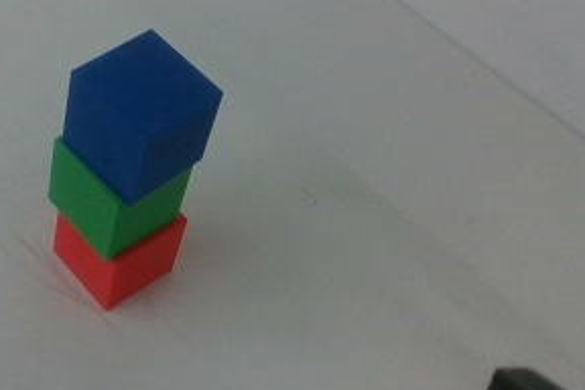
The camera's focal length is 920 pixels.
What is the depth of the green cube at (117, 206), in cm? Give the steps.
Physical span: about 6.7 cm
Edges: (49, 189), (173, 220)
Apparent span = sqrt((173 - 49)^2 + (220 - 189)^2) = 128 px
Distance = focal length * physical span / apparent span = 920 * 6.7 / 128 = 48.2 cm
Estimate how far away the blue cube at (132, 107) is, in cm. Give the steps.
Physical span: about 7.0 cm
Edges: (87, 64), (192, 165)
Apparent span = sqrt((192 - 87)^2 + (165 - 64)^2) = 146 px
Distance = focal length * physical span / apparent span = 920 * 7.0 / 146 = 44.1 cm
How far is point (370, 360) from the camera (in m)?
0.520
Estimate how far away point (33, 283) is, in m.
0.511
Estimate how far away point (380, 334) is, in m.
0.532
